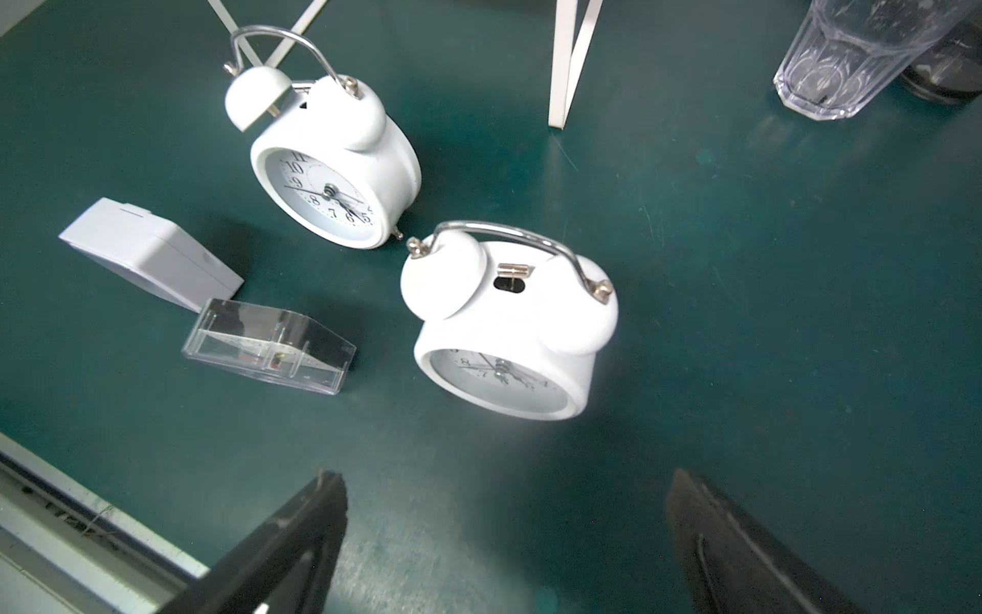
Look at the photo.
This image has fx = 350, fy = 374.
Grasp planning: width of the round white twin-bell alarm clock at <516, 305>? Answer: Close to 0.079 m.
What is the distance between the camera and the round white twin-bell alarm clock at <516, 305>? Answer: Estimated at 0.132 m.
